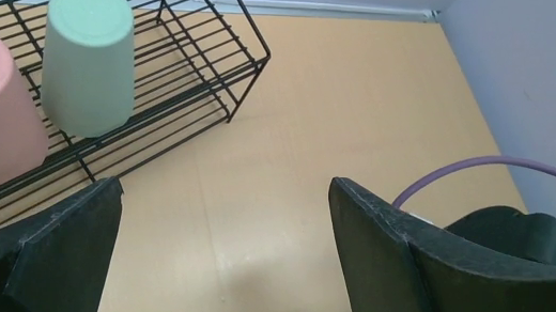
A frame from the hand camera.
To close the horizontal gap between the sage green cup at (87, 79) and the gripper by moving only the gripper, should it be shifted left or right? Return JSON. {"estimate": "left"}
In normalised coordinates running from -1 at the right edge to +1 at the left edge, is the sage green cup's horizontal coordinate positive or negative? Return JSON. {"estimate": "positive"}
